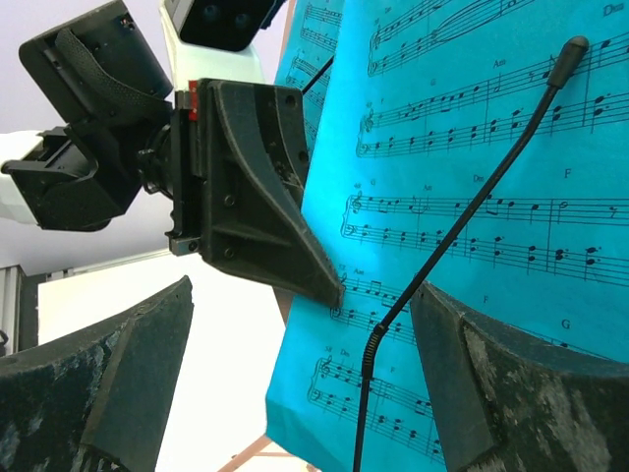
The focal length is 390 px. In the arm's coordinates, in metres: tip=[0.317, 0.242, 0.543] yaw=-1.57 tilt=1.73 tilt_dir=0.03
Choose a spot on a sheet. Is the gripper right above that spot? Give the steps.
Sheet: pixel (437, 81)
Spot straight below the gripper: (286, 375)
Gap right in the picture: about 0.047 m
Gap up in the picture: about 0.061 m
Picture right, in the arm's axes = (cos(yaw), sin(yaw)) = (cos(-1.57), sin(-1.57)) = (0.001, -1.000)
Picture up, in the arm's axes = (-sin(yaw), cos(yaw)) = (1.000, 0.001)
Move = gap right * picture right + gap up * picture up = 0.047 * (0.001, -1.000) + 0.061 * (1.000, 0.001) = (0.061, -0.047) m
New position = tip + move = (0.317, 0.242) + (0.061, -0.047) = (0.378, 0.195) m
Length of the move = sqrt(0.061^2 + (-0.047)^2) = 0.077 m
Lined up (within 0.02 m)? 0.077 >= 0.02, so no
